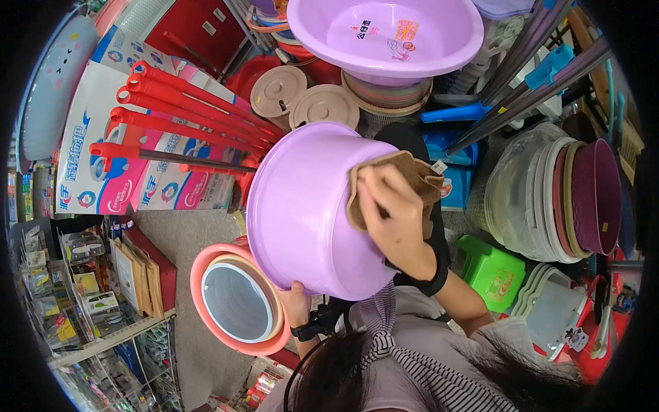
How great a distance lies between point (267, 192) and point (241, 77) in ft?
2.87

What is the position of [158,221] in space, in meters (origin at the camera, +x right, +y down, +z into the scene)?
(-1.087, 0.104, 1.020)

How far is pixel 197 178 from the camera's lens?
25.61 inches

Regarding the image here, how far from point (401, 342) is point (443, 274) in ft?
0.36

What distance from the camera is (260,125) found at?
1.799ft

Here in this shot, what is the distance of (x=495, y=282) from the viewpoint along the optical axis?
0.51 m

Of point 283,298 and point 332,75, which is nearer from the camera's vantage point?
point 283,298

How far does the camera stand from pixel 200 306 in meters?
0.51

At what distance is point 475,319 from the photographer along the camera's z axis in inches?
9.70

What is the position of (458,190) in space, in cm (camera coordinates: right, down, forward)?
(51.7, -5.9, 73.3)

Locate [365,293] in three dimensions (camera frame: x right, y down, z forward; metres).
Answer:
(0.057, 0.137, 0.309)

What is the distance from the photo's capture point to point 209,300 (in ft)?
1.71

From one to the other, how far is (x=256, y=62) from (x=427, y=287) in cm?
106.5

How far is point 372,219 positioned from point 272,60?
37.00 inches

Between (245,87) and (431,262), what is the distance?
3.414ft

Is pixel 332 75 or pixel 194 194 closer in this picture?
pixel 194 194

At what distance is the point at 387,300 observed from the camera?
0.36 meters

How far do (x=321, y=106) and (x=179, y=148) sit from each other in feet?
1.47

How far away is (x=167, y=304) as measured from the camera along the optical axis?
1.01 meters

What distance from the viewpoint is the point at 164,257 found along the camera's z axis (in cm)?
103.4

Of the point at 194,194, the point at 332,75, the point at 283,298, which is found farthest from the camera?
the point at 332,75

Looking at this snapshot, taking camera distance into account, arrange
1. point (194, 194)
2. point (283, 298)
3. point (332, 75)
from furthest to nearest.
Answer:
point (332, 75)
point (194, 194)
point (283, 298)
